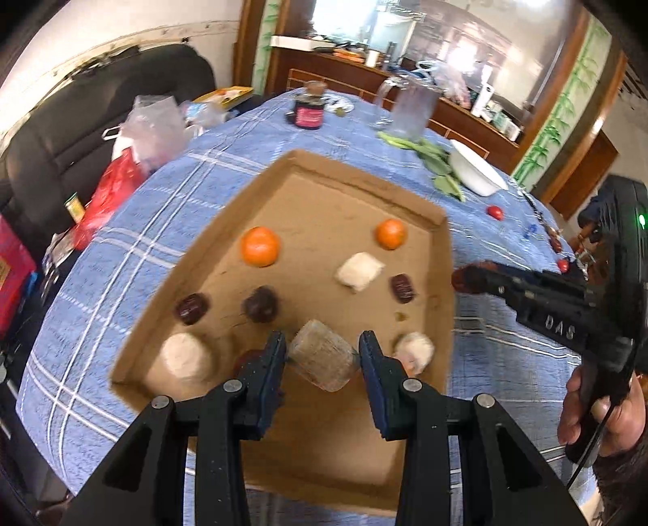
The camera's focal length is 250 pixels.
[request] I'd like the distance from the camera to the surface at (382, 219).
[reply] 28 centimetres
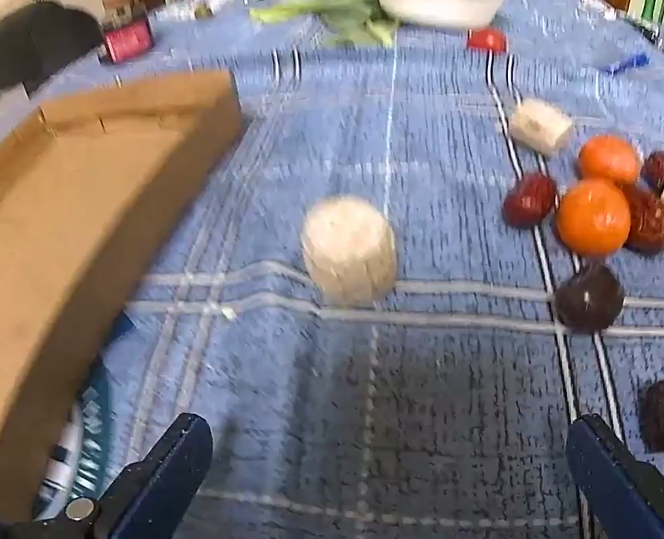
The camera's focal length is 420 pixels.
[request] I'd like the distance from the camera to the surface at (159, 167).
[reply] 17 centimetres
